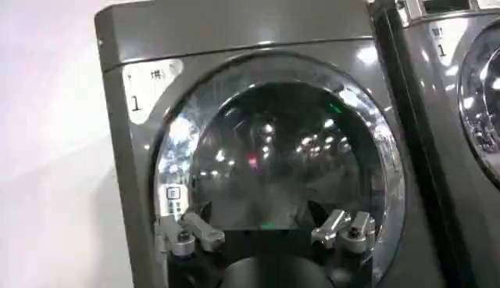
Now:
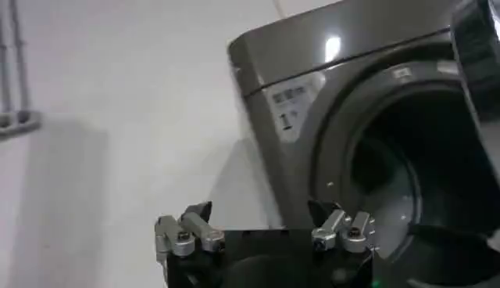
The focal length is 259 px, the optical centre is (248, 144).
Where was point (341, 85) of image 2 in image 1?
[199, 76]
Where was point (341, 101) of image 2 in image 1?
[195, 91]
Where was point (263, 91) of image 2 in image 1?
[121, 68]
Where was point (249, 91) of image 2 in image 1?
[111, 65]
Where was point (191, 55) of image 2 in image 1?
hidden
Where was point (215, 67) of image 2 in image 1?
hidden
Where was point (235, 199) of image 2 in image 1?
hidden
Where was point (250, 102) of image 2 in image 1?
[108, 77]
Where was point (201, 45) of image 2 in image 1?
hidden
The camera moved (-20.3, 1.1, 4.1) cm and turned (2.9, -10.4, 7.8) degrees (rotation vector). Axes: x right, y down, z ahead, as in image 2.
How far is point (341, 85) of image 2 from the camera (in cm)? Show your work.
In image 1: (199, 76)
Lens distortion: small
Without the rotation = (199, 76) rotated by (-2.9, 10.4, -7.8) degrees = (239, 95)
Disparity in x = 239 - 341 = -102 px
Pixels from centre = 239 - 248 = -9 px
Depth = (focal length * move right - pixels from centre * move ahead) / disparity = (259 * (-20.3) - (-9) * 4.1) / (-102) = (-5257.7 - (-36.9)) / (-102) = -5220.8 / (-102) = 51.2 cm
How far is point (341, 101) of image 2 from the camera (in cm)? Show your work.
In image 1: (195, 91)
Lens distortion: small
Without the rotation = (195, 91) rotated by (-2.9, 10.4, -7.8) degrees = (237, 110)
Disparity in x = 237 - 341 = -104 px
Pixels from centre = 237 - 248 = -11 px
Depth = (focal length * move right - pixels from centre * move ahead) / disparity = (259 * (-20.3) - (-11) * 4.1) / (-104) = (-5257.7 - (-45.1)) / (-104) = -5212.6 / (-104) = 50.1 cm
